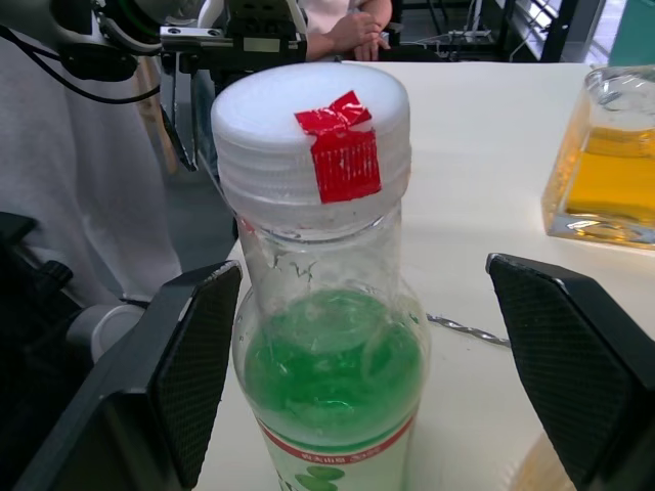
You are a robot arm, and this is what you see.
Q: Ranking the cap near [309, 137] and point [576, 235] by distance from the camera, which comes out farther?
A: Point [576, 235]
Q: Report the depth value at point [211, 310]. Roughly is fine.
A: 8 cm
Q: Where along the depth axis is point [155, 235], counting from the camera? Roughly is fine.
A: 97 cm
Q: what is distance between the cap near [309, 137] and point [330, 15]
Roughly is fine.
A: 118 cm
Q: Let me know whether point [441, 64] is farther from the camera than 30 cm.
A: Yes
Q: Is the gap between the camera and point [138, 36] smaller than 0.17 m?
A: No
